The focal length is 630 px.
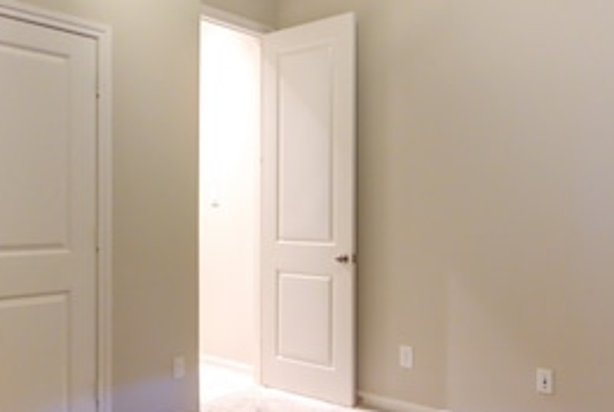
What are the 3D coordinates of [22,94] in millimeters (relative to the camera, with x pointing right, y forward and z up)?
(-1242, 2579, 483)

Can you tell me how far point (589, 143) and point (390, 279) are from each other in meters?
1.30

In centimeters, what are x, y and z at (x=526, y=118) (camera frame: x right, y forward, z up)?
(109, 339, 45)

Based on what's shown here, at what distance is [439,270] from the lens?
366 centimetres

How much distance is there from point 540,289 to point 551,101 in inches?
37.1

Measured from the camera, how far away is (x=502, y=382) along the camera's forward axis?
3.43 m

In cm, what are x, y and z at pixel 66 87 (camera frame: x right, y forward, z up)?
(-111, 275, 54)

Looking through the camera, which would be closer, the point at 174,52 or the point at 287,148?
the point at 174,52

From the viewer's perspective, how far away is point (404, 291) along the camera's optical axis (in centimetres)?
380

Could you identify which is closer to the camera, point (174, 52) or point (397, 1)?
point (174, 52)

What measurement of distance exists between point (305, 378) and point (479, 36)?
2274 millimetres

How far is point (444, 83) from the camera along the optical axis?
3.66 meters

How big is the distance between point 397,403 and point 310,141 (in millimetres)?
1678

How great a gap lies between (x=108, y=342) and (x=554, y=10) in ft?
9.02

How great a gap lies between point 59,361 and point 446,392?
2.12m

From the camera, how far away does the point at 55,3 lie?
107 inches

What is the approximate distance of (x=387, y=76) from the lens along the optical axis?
3875 millimetres

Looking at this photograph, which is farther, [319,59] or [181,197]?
[319,59]

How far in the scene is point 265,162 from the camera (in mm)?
4189

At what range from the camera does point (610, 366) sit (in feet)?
10.3

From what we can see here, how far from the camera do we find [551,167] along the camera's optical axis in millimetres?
3313
